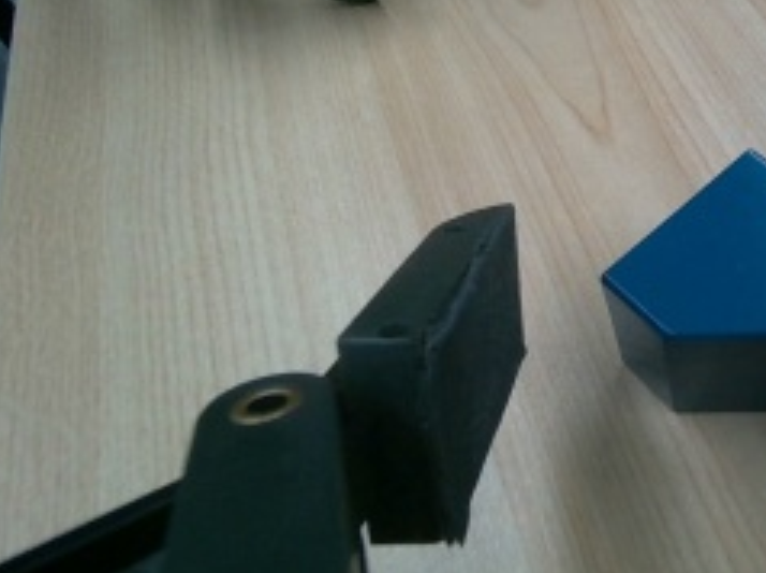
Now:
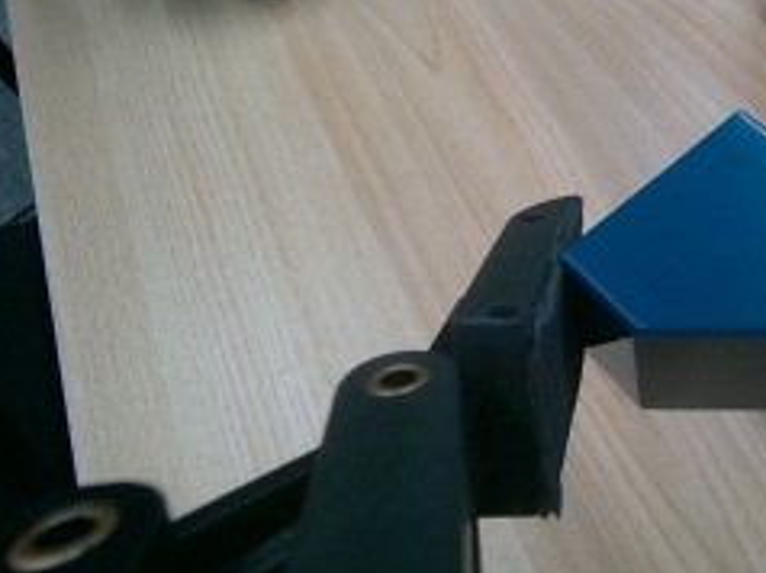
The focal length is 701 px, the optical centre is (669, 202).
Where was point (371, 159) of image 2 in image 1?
hidden
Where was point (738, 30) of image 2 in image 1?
out of view
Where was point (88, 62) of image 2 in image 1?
[98, 103]
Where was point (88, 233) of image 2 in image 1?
[33, 420]
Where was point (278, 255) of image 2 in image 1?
hidden
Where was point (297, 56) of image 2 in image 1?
[390, 105]
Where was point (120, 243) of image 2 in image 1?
[78, 446]
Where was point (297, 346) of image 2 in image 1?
out of view
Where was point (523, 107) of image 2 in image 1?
hidden
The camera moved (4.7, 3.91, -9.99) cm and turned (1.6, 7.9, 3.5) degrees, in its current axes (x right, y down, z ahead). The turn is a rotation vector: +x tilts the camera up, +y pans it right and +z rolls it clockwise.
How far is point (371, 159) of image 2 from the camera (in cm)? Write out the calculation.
Match in image 1: hidden, so can't triangulate
Estimated depth ≈ 22.3 cm
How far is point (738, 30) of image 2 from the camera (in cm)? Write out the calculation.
Match in image 1: out of view, so can't triangulate
Estimated depth ≈ 26.4 cm
